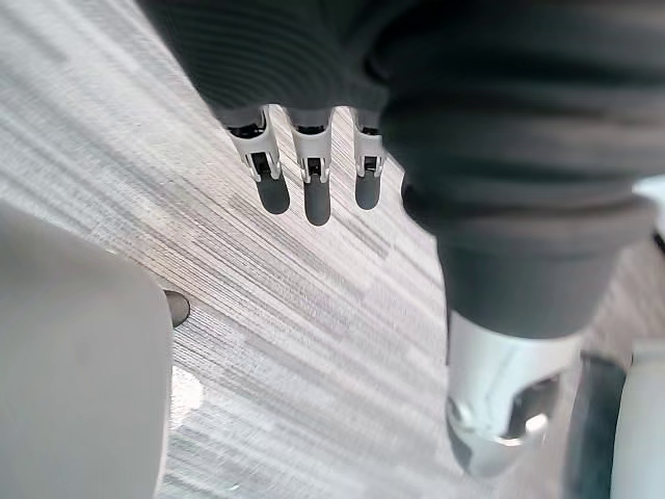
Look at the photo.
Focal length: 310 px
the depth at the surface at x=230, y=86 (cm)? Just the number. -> 7.3
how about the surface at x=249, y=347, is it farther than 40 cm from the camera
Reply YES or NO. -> YES
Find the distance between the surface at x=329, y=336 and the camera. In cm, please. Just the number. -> 59.2
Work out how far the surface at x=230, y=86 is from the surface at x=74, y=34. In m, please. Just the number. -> 0.588
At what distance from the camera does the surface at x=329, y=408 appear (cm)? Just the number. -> 57.9
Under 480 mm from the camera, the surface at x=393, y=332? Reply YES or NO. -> NO
